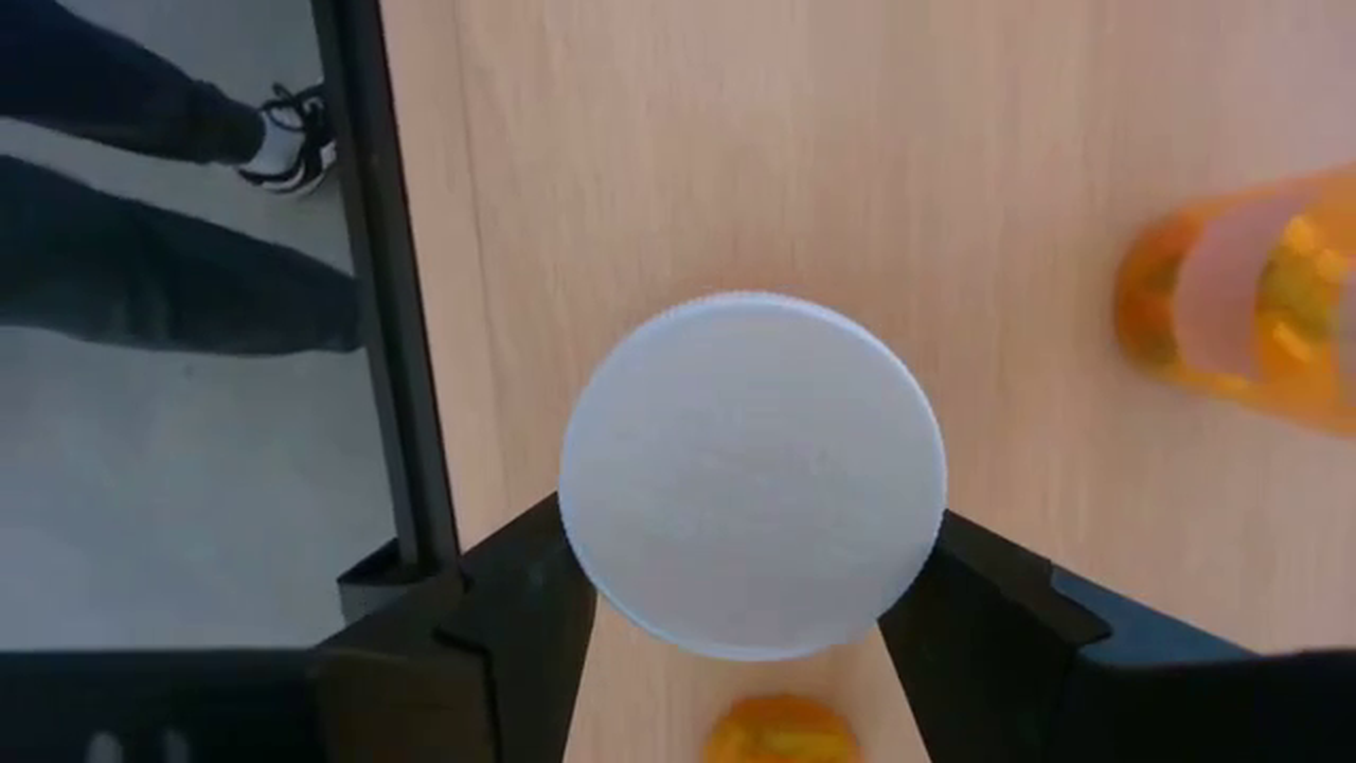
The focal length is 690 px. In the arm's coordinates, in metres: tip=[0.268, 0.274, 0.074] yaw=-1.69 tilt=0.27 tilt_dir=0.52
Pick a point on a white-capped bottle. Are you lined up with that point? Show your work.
White-capped bottle: pixel (755, 471)
Going straight down, the gripper lands at: (738, 503)
Gap right in the picture ≈ 0.004 m
Gap up in the picture ≈ 0.014 m
Picture right, in the arm's axes = (cos(yaw), sin(yaw)) = (cos(-1.69), sin(-1.69)) = (-0.119, -0.993)
Picture up, in the arm's axes = (-sin(yaw), cos(yaw)) = (0.993, -0.119)
Move = gap right · picture right + gap up · picture up = 0.004 · (-0.119, -0.993) + 0.014 · (0.993, -0.119) = (0.013, -0.006) m
Target = tip + move = (0.268, 0.274) + (0.013, -0.006) = (0.281, 0.268) m
Distance to move = √(0.013² + (-0.006)²) = 0.014 m
Lined up (within 0.02 m)? 0.014 < 0.02, so yes
